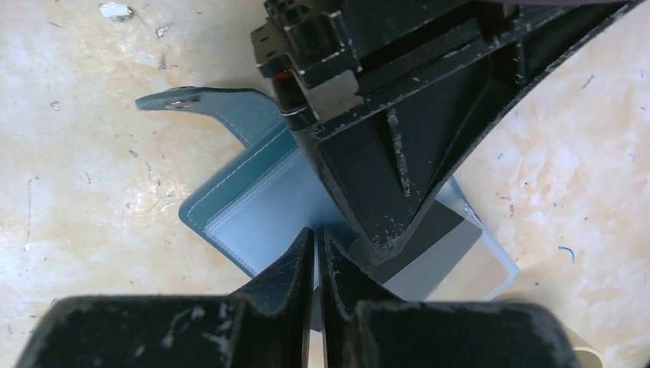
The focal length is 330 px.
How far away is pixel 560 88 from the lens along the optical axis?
0.16m

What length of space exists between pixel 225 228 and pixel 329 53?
0.334 feet

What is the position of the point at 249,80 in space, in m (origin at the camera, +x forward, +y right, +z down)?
(0.127, -0.029, -0.041)

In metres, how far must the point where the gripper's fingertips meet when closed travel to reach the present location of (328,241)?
0.03

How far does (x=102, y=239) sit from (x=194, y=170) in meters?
0.05

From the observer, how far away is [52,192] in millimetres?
126

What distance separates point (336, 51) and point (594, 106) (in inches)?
6.85

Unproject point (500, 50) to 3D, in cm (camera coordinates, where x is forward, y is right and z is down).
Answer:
(8.3, 4.5, -3.5)

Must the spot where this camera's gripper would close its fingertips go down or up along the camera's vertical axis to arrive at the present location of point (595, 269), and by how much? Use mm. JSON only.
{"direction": "down", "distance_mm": 35}

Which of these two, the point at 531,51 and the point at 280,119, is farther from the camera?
the point at 280,119

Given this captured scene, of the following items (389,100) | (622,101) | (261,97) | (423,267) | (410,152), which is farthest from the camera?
(622,101)

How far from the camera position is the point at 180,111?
0.412 ft

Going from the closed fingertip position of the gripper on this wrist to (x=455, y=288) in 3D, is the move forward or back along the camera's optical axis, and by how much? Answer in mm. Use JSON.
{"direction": "forward", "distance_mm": 37}

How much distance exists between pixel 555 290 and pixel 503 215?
0.08 meters

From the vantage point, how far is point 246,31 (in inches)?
4.74

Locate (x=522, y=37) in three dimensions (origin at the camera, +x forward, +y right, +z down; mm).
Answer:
(79, 48, -36)

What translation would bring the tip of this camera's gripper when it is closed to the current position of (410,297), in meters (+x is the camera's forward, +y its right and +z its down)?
(0.004, 0.043, 0.031)

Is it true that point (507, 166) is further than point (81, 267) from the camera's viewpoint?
Yes

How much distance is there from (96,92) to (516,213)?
0.20 m

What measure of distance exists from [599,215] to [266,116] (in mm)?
206

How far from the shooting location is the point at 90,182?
0.13m

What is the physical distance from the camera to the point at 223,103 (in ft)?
0.41

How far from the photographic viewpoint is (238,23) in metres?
0.12

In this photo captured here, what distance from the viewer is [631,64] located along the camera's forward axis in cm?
16.3

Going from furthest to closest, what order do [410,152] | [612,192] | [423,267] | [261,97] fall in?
[612,192] → [423,267] → [261,97] → [410,152]

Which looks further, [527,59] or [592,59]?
[592,59]

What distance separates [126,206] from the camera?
134 millimetres
